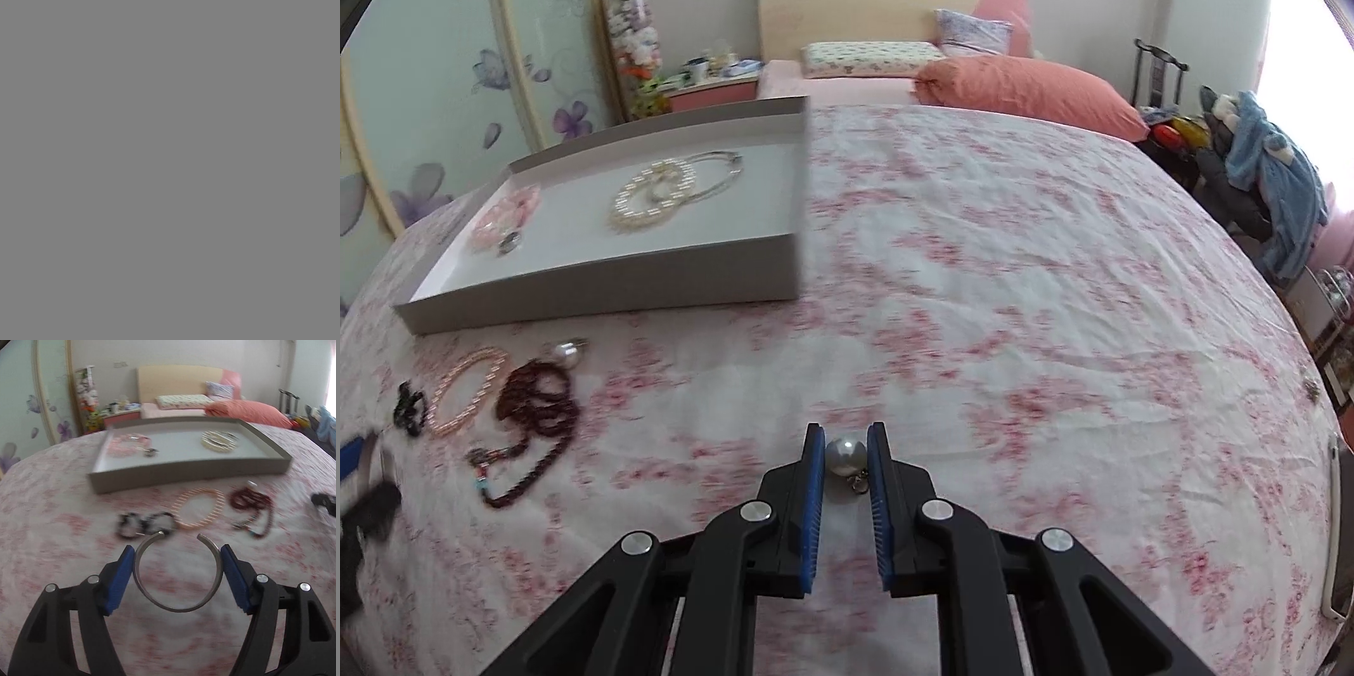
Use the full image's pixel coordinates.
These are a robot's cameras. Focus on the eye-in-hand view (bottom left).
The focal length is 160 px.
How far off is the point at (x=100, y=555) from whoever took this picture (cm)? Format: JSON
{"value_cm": 14.5}

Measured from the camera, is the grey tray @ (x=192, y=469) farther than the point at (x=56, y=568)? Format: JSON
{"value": true}

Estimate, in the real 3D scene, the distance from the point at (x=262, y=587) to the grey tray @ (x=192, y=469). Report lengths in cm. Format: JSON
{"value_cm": 16.4}

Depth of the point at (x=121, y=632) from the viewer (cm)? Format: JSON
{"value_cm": 9.6}

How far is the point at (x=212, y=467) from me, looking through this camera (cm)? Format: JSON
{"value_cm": 20.0}

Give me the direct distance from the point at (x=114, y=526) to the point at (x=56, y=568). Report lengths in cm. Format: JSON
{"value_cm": 8.5}

